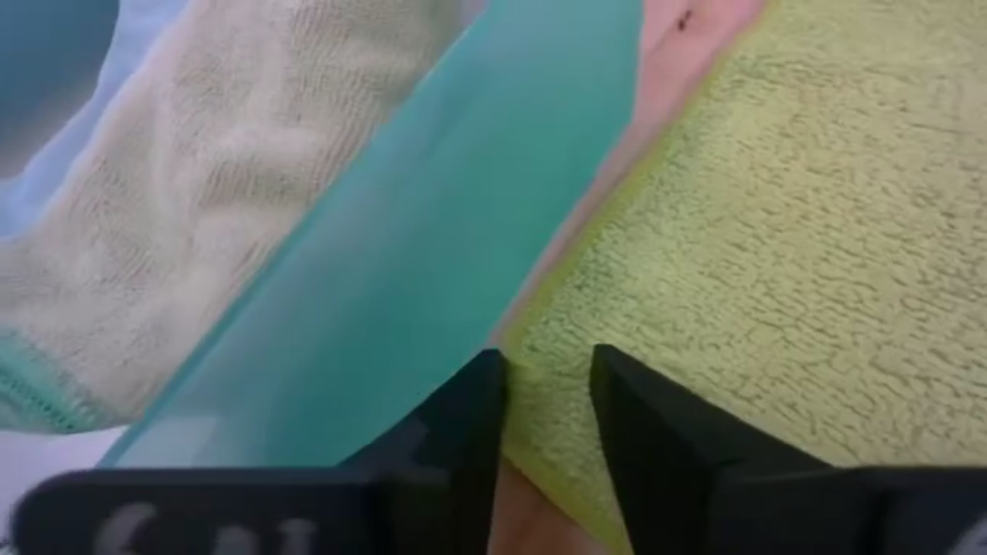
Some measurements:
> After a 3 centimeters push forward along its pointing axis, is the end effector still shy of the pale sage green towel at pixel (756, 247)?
no
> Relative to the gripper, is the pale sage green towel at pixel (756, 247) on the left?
no
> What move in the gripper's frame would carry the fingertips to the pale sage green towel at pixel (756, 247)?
right 4.8 centimeters, then up 2.4 centimeters, then forward 1.2 centimeters
